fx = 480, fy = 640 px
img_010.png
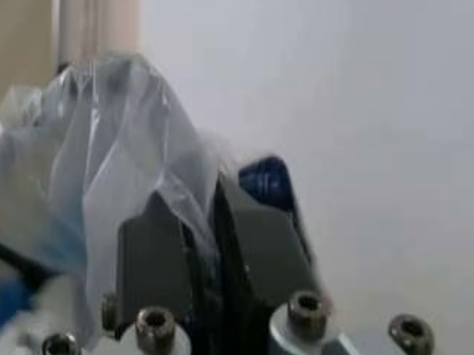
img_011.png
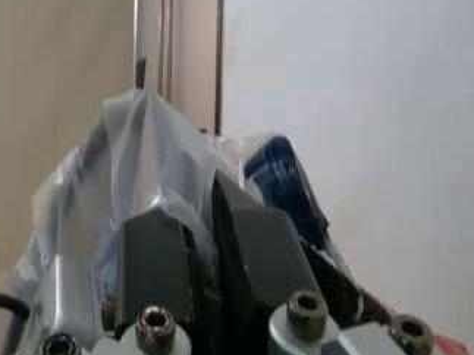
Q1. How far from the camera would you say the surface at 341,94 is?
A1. roughly 70.0 cm

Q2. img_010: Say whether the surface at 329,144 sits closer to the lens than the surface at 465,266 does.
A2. no

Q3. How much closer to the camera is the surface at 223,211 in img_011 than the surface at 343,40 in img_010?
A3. 47.8 cm

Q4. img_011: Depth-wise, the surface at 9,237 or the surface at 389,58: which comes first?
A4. the surface at 389,58

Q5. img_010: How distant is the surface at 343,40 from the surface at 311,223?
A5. roughly 16.8 cm

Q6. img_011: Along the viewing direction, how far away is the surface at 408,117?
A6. roughly 61.7 cm

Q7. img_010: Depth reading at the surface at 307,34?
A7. roughly 63.9 cm

